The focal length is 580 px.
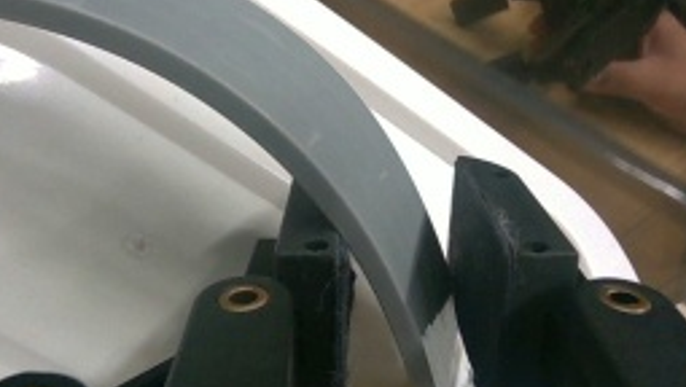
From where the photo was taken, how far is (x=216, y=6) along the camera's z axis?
0.285ft

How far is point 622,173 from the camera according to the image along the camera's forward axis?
10.24 inches

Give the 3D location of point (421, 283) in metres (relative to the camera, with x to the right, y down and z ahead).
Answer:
(0.012, 0.014, 0.091)

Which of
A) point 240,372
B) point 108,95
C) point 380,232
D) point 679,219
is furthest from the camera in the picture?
point 679,219

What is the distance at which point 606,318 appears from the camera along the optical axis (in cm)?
6.6

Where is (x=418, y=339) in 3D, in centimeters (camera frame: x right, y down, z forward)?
(1.1, 2.2, 8.6)

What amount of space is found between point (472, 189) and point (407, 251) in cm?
1.5

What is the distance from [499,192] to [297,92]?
0.035 meters

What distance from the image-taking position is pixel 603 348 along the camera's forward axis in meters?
0.062

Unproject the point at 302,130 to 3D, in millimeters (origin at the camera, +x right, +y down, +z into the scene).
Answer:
(-5, -9, 79)

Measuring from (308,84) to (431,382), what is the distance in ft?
0.163

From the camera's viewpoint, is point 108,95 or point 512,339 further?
point 108,95

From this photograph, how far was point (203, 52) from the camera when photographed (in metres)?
0.076

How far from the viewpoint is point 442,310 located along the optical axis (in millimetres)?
95

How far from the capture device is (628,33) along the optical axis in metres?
0.362

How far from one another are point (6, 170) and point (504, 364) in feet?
0.334

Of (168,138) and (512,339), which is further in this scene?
(168,138)

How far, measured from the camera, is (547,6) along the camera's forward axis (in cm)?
38.2

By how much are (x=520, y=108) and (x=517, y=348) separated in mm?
203

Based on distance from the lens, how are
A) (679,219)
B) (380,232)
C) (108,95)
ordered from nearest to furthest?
(380,232) < (108,95) < (679,219)

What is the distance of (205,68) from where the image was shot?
0.240 feet

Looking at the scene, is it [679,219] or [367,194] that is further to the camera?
[679,219]

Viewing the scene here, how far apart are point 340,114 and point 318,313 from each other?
1.25 inches
